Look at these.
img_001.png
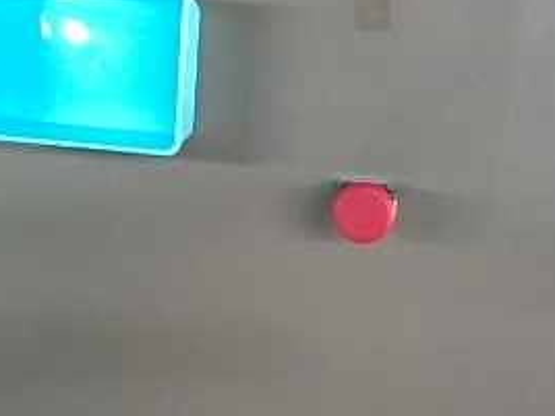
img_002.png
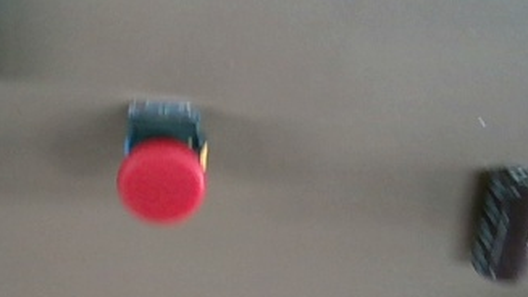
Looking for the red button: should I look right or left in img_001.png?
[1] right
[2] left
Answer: 1
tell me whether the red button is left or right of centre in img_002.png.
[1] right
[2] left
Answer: 2
